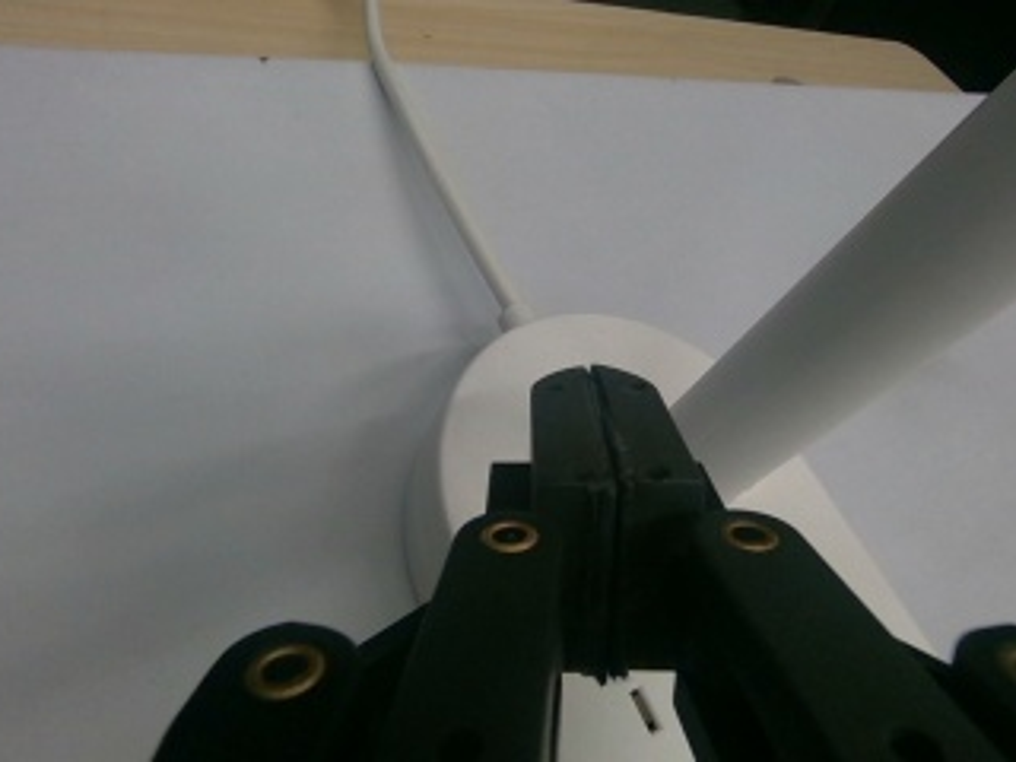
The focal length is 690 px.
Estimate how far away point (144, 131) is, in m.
0.195
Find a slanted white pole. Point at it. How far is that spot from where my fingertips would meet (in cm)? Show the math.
Where the fingertips would meet: pixel (582, 427), depth ≈ 11.4 cm
Slanted white pole: pixel (928, 271), depth ≈ 8.9 cm
Ahead = object depth - fingertip depth = 8.9 - 11.4 = -2.5 cm
Right of the fingertips ≈ 4.3 cm
Down from the fingertips ≈ -2.2 cm
Distance = √(ahead² + right² + down²) = √((-2.5)² + 4.3² + (-2.2)²) = 5.4 cm
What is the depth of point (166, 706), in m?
0.125
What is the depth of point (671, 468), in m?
0.079
